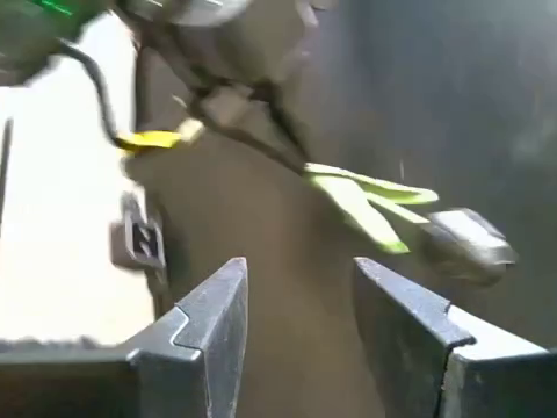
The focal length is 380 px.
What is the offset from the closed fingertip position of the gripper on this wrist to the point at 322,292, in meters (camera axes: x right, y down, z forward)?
(0.028, 0.052, 0.212)

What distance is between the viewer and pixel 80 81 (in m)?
0.559

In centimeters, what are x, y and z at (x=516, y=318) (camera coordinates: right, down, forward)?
(16.7, 7.7, 26.5)

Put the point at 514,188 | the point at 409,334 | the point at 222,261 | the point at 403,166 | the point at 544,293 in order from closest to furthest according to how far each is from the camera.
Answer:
the point at 409,334 → the point at 544,293 → the point at 514,188 → the point at 403,166 → the point at 222,261

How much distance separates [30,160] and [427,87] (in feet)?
1.545

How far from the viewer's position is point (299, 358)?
310 millimetres

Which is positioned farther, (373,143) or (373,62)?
(373,62)

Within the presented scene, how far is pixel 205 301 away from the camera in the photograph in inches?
2.95

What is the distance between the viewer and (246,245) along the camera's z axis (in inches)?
14.22

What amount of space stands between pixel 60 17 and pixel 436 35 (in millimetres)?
330

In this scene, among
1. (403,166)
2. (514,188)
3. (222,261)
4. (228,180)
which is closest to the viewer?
(514,188)

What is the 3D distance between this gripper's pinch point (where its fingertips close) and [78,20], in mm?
161

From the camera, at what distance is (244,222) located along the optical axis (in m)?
0.371

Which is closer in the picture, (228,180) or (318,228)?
(318,228)

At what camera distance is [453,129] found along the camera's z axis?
1.072 ft

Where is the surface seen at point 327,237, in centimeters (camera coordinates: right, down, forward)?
(4.4, 2.5, 33.6)

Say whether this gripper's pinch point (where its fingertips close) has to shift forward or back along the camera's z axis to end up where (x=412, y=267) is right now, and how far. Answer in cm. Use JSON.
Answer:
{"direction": "forward", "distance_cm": 19.2}

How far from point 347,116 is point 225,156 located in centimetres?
13.5

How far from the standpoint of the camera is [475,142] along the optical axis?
0.316 metres

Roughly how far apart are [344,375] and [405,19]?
0.344 metres

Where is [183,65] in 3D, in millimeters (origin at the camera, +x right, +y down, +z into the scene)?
(-55, -83, 216)

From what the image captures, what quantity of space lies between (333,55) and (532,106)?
193 mm

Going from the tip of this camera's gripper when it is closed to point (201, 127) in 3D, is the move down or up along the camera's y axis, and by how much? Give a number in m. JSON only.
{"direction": "up", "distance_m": 0.071}

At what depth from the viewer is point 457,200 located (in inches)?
12.04

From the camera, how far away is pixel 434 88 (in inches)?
13.64

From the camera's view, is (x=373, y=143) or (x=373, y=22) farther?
(x=373, y=22)

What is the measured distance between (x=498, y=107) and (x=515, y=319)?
17.3 cm
